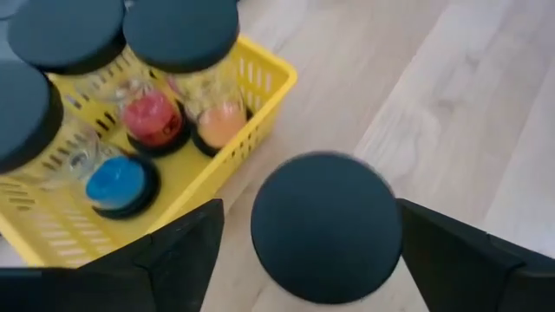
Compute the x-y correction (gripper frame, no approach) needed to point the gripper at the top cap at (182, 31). Shift 5 cm left and 6 cm up.
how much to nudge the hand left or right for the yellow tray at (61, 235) About 12 cm left.
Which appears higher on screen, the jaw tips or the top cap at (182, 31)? In the picture, the top cap at (182, 31) appears higher than the jaw tips.
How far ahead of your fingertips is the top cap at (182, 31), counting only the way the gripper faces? I'd say 2 cm.
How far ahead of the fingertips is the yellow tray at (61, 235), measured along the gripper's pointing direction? 2 cm or so.
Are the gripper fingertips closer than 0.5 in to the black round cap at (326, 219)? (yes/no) No
